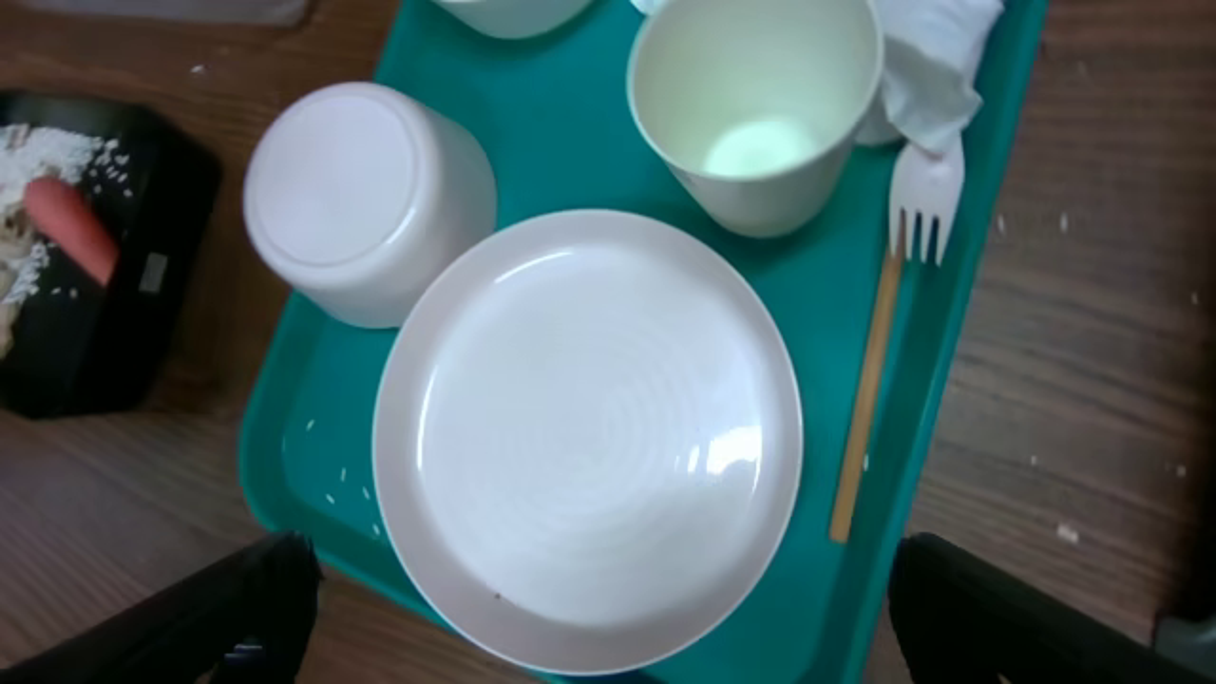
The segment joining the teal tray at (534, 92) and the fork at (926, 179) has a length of 0.188 m.
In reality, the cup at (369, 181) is 0.103 m wide.
